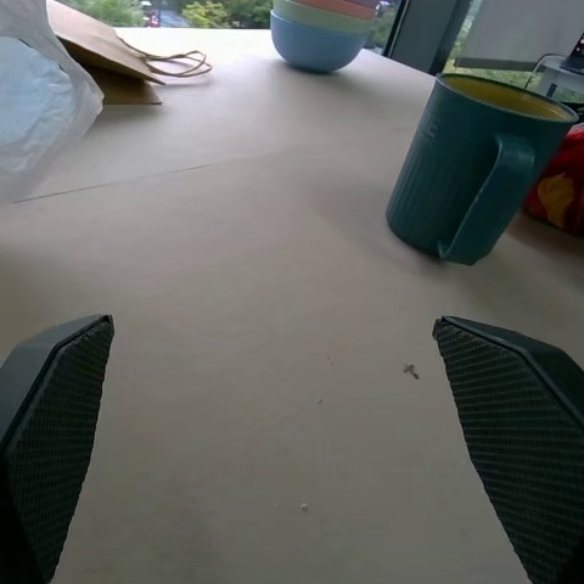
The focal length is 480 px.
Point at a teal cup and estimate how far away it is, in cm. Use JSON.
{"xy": [487, 139], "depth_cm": 23.4}
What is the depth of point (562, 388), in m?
0.068
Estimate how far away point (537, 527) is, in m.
0.071
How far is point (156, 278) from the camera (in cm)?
21.7
